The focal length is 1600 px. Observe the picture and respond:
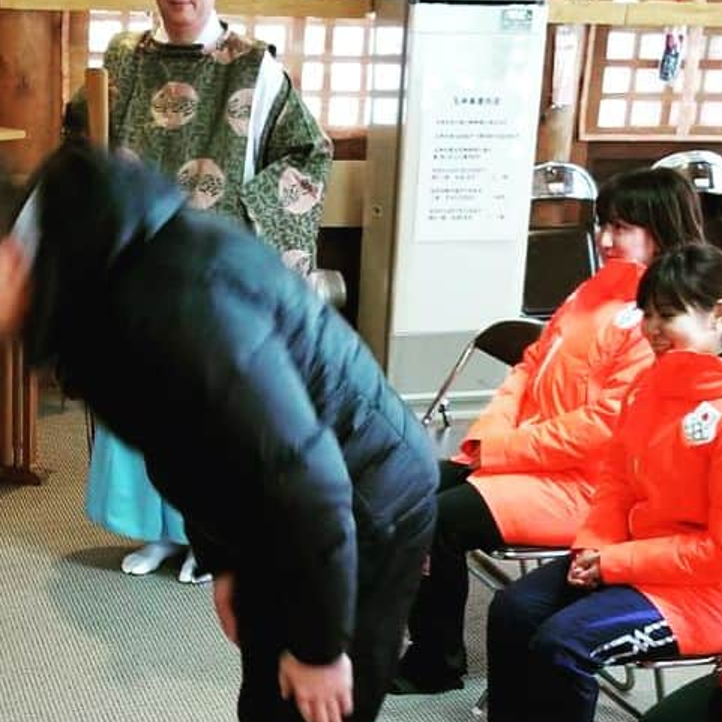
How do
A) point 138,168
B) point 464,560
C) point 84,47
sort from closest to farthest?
point 138,168, point 464,560, point 84,47

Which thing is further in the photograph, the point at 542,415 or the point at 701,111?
the point at 701,111

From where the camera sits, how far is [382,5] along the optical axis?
5827 millimetres

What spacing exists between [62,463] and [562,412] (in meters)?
2.01

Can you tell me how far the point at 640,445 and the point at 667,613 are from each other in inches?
14.7

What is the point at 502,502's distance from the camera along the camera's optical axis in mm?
3514

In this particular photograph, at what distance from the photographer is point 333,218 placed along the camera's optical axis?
5997 mm

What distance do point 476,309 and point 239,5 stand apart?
1349 mm

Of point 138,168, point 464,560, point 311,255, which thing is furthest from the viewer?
point 311,255

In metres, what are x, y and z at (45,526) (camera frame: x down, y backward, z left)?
(0.48, -4.61, 0.90)

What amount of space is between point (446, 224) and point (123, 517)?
193 cm

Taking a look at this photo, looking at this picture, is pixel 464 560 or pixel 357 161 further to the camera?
pixel 357 161

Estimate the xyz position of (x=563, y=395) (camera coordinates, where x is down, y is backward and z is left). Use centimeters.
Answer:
(8, -376, -48)

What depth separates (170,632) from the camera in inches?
155

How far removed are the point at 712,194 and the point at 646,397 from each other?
341 centimetres

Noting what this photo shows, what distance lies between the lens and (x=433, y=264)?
5705 millimetres

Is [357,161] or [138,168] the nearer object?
[138,168]

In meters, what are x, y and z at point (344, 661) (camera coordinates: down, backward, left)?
(0.38, -2.01, 0.02)

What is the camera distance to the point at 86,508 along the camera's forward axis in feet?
14.8

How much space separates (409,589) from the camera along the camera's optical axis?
2186 millimetres

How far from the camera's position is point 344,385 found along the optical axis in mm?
2071

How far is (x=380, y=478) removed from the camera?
210cm

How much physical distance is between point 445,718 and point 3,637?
110 cm
